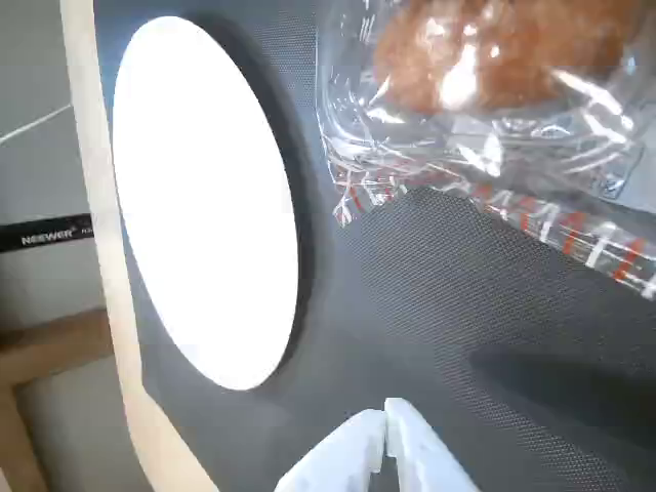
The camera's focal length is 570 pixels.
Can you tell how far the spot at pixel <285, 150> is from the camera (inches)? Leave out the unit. 6.9
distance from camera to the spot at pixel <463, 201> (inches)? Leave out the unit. 5.4
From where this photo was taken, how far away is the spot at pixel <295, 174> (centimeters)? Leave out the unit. 17.4
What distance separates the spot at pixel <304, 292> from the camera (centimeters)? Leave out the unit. 18.6
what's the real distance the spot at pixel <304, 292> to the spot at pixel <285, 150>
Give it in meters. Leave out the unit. 0.047
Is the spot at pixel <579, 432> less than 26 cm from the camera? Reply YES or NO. YES.
